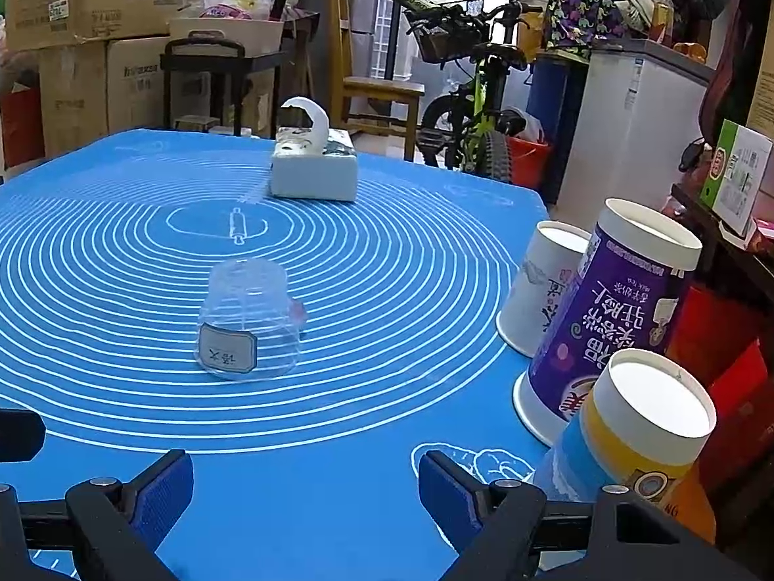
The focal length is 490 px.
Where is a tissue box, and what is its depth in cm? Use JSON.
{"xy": [298, 174], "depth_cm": 47.6}
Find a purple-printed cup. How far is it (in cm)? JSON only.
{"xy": [623, 298], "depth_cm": 18.9}
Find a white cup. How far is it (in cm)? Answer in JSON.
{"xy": [557, 247], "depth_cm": 26.7}
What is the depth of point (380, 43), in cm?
259.1
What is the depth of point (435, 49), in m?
1.314
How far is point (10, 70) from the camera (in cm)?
89.0
